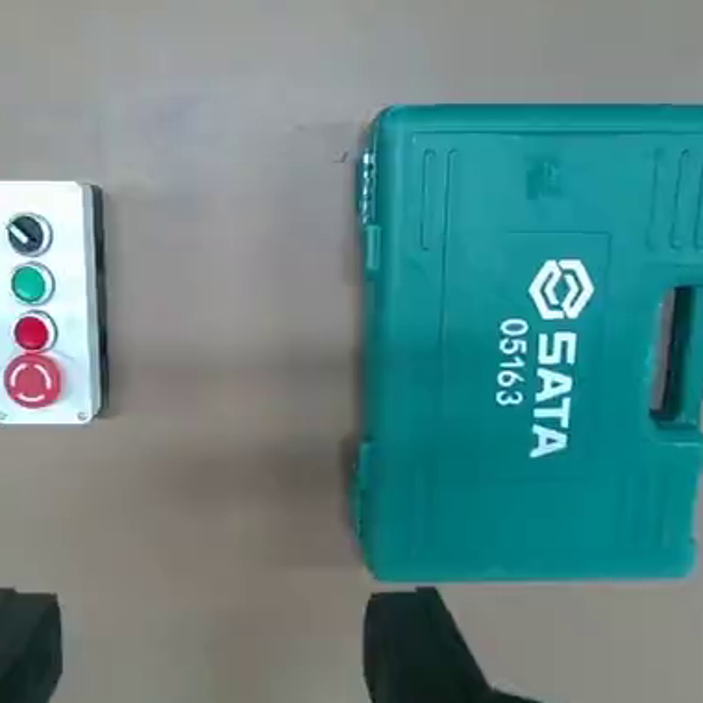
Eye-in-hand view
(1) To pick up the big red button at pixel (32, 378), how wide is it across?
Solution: ~38 millimeters.
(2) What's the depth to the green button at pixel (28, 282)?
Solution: ~484 millimeters.
